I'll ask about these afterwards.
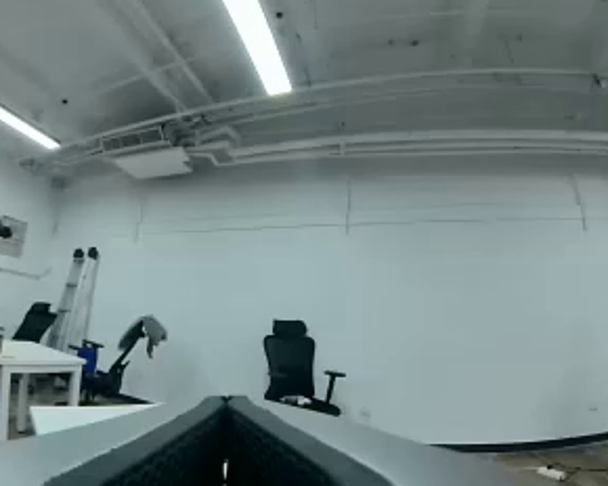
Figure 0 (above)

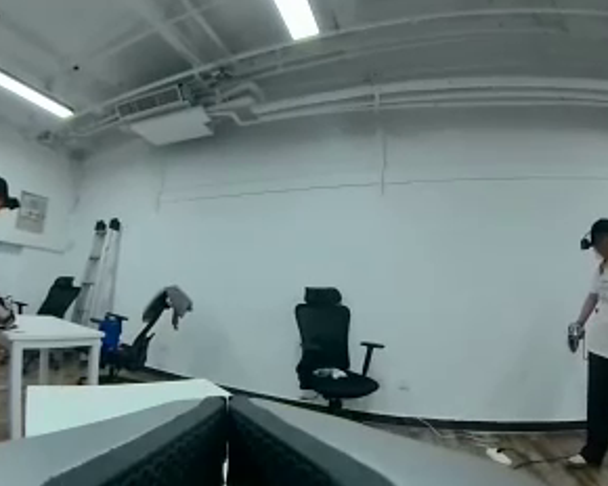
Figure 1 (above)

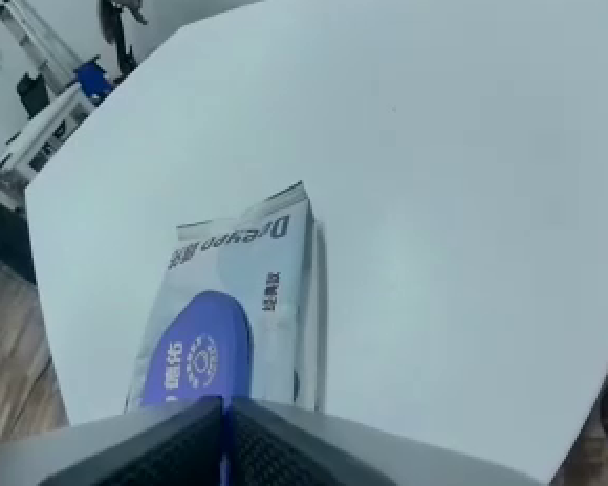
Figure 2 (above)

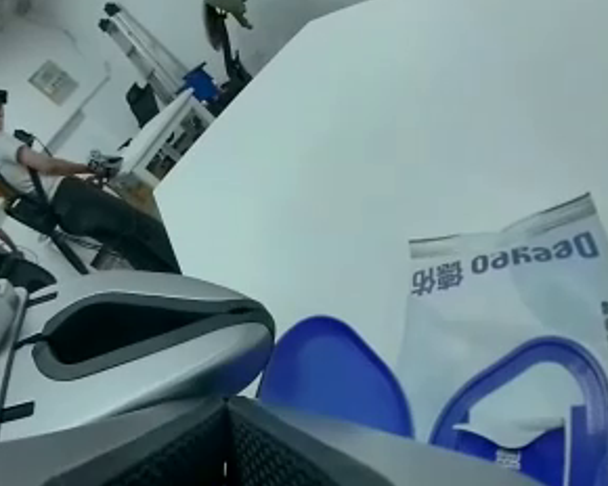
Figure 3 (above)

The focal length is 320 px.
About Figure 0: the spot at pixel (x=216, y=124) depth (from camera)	2.96 metres
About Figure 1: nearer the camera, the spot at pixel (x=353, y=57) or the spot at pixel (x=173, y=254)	the spot at pixel (x=353, y=57)
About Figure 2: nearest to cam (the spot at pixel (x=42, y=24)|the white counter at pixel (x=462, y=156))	the white counter at pixel (x=462, y=156)
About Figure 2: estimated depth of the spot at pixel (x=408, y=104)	0.23 metres
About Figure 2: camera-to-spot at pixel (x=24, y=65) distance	2.38 metres
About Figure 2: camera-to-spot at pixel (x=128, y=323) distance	0.21 metres
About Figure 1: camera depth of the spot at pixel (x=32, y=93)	1.98 metres
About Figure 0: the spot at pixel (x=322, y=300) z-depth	2.98 metres
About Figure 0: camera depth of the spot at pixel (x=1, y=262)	2.76 metres
